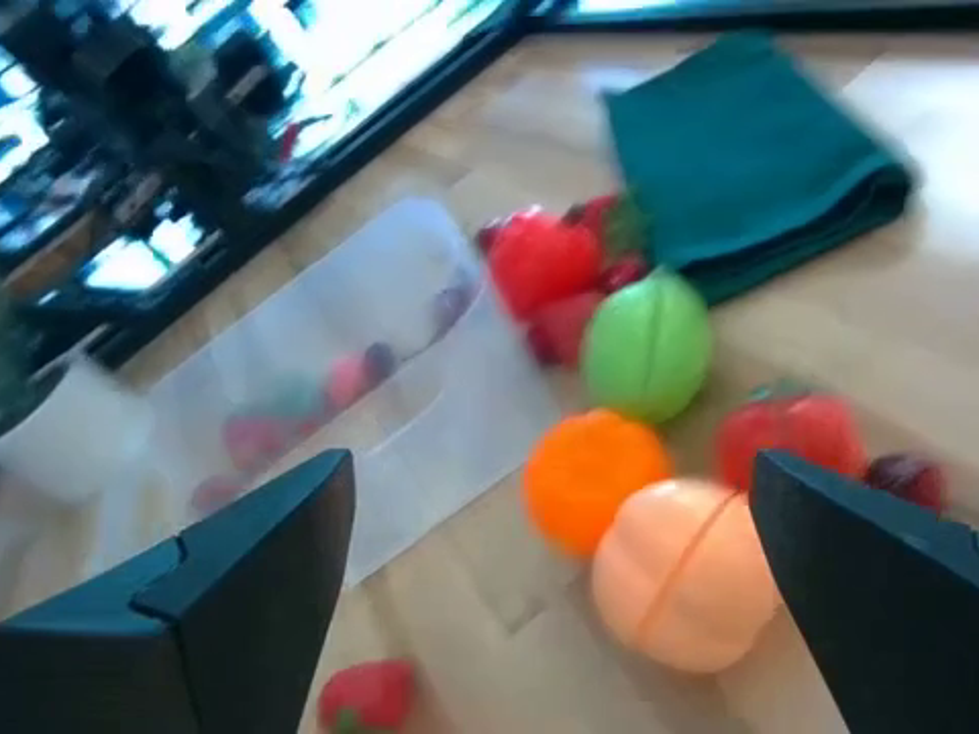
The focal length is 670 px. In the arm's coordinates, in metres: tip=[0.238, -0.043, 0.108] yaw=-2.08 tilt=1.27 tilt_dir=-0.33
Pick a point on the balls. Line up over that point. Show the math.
Balls: pixel (598, 480)
Going straight down, the gripper lands at: (774, 732)
Offset right in the image ≈ -0.028 m
Offset up in the image ≈ 0.075 m
Image right, in the arm's axes = (cos(yaw), sin(yaw)) = (cos(-2.08), sin(-2.08)) = (-0.487, -0.873)
Image up, in the arm's axes = (-sin(yaw), cos(yaw)) = (0.873, -0.487)
Move = offset right × image right + offset up × image up = -0.028 × (-0.487, -0.873) + 0.075 × (0.873, -0.487) = (0.079, -0.012) m
Goal = tip + move = (0.238, -0.043) + (0.079, -0.012) = (0.317, -0.055) m
Distance to move = √(0.079² + (-0.012)²) = 0.080 m
Already lined up (within 0.02 m)? 0.080 ≥ 0.02, so no
